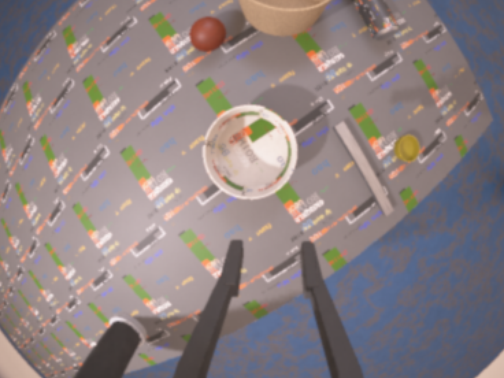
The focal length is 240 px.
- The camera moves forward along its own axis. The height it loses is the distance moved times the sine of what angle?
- 80°.
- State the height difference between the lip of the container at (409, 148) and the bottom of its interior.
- 1.6 cm.
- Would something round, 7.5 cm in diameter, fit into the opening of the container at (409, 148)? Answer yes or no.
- No.
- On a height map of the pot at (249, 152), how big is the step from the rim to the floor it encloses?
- 6.4 cm.
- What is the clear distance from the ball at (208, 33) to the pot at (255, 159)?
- 10.8 cm.
